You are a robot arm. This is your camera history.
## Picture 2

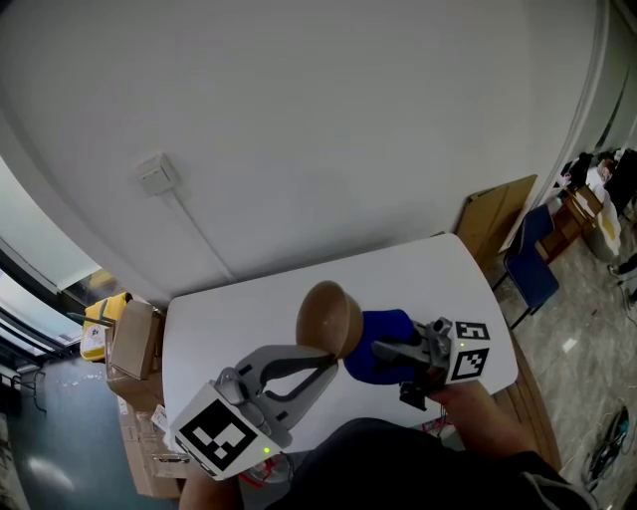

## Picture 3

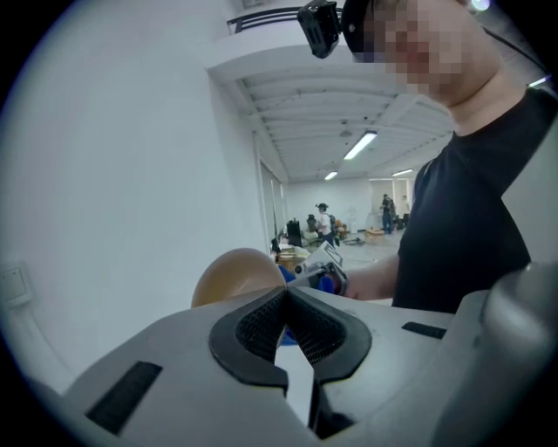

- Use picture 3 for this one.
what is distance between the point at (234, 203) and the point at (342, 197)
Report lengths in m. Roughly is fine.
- Looks like 4.6 meters.
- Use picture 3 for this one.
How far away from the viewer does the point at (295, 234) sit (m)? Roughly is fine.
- The camera is 4.0 meters from the point at (295, 234).
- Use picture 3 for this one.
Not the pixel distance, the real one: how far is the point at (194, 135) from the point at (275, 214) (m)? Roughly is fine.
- Straight line: 3.2 meters.
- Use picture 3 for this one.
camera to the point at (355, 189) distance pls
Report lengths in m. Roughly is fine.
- About 4.7 meters.
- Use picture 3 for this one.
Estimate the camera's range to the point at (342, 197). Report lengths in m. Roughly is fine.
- Maybe 4.7 meters.
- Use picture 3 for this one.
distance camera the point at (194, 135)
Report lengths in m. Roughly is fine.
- 0.6 meters from the camera.
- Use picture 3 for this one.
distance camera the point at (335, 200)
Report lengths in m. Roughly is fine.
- It's roughly 4.8 meters from the lens.
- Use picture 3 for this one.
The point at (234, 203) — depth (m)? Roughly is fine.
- That's 1.0 meters.
